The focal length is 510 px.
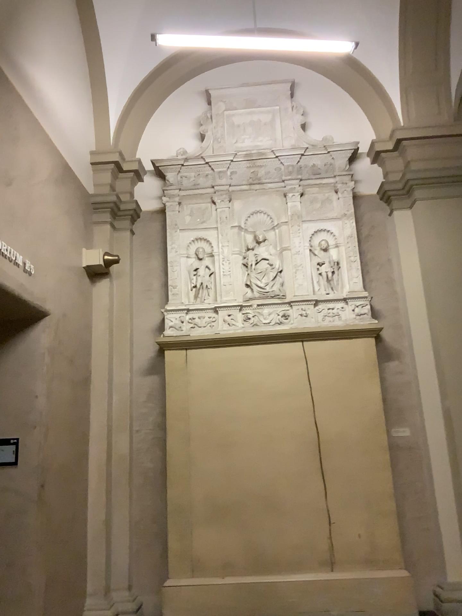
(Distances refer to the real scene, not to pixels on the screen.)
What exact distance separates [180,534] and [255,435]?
1.14 meters

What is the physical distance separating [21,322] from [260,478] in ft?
8.49

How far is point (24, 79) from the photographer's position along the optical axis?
391 centimetres

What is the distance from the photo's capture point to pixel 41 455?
13.1ft

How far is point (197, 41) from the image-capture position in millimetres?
3838

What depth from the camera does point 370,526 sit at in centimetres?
470

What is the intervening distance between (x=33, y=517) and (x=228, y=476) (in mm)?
1810

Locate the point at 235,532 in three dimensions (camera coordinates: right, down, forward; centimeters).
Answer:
(5, 213, 475)

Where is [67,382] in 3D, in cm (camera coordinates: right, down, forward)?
(-139, 69, 438)

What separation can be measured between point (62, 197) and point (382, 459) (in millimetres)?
3831

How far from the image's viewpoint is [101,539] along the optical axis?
4.75 metres

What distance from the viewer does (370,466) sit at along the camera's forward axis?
4.84 meters

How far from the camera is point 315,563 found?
4.64 metres

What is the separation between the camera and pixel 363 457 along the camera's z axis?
4.86m

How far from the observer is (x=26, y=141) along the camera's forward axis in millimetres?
3861

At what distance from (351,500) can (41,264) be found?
11.4ft

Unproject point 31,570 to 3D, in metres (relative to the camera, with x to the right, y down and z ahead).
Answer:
(-1.42, 1.93, 3.68)
